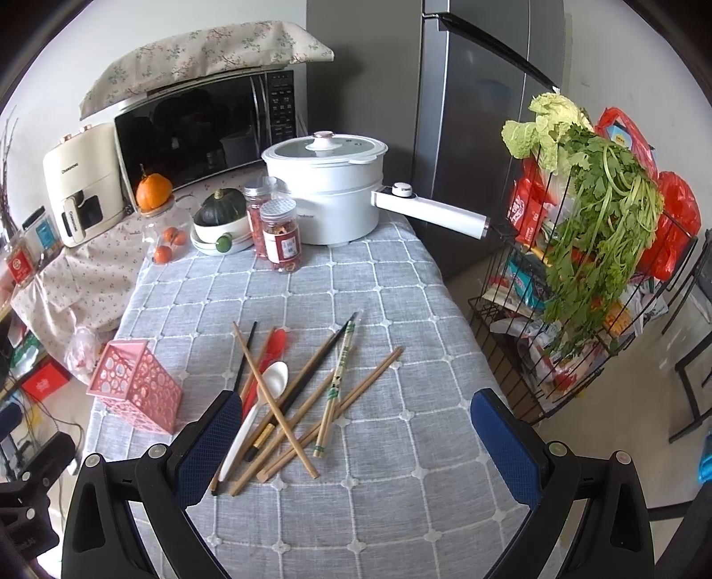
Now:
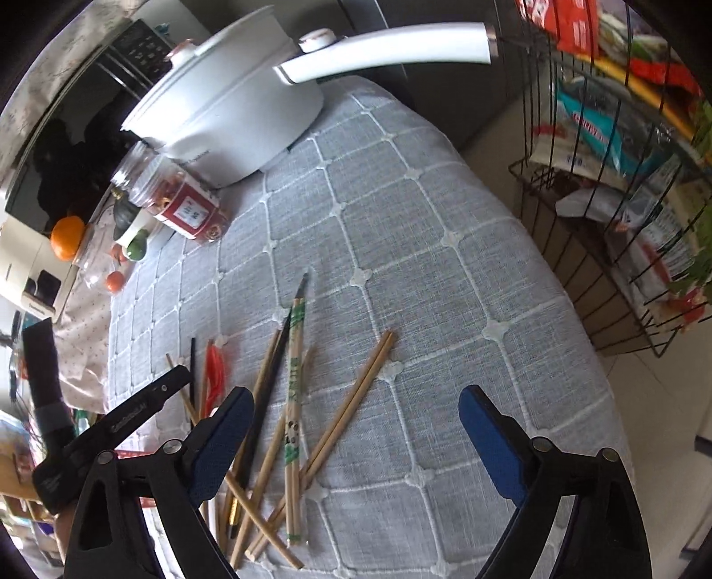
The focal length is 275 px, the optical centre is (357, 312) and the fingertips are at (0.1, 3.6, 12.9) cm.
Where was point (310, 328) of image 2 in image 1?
[354, 338]
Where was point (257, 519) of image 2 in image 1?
[291, 435]
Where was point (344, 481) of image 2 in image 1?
[362, 415]
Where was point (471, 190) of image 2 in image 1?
[447, 301]
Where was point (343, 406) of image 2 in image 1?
[368, 376]
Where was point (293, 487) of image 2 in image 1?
[330, 413]
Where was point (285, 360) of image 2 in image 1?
[334, 349]
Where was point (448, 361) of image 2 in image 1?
[425, 366]
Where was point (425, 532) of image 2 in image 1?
[408, 448]
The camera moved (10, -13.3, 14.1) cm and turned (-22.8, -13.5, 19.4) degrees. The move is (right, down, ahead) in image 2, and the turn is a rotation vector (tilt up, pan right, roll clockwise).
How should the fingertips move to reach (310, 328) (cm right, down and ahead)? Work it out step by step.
Match in image 1: (354, 338)
Lens distortion: small
Without the rotation = (354, 338) rotated by (22.8, 13.5, -19.4) degrees = (411, 214)
Shift in y = 214 − 328 = -114 px
Pixels from centre = 214 − 312 = -98 px
Depth = (focal length × move down − pixels from centre × move ahead) ÷ shift = (275 × (-13.3) − (-98) × 14.1) ÷ (-114) = (-3657.5 − (-1381.8)) ÷ (-114) = -2275.7 ÷ (-114) = 20.0 cm
Right of the camera = (x − centre x) × depth ÷ focal length = (310 − 357) × 20.0 ÷ 275 = -3.4 cm
Down from the camera = (y − centre y) × depth ÷ focal length = (328 − 312) × 20.0 ÷ 275 = 1.2 cm
From the fingertips = (right, down, depth) − fingertips = (-3.4, 1.2, 20.0) − (0.1, 3.6, 12.9) = (-3.5, -2.4, 7.1) cm
Between the fingers? no
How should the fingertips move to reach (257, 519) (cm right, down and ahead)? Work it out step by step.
Match in image 1: (291, 435)
Lens distortion: too large to triangulate
Depth by eye ≈ 15.4 cm
Right of the camera ≈ -7.6 cm
Down from the camera ≈ 15.6 cm
From the fingertips = (right, down, depth) − fingertips = (-7.6, 15.6, 15.4) − (0.1, 3.6, 12.9) = (-7.7, 12.0, 2.5) cm
Between the fingers? no
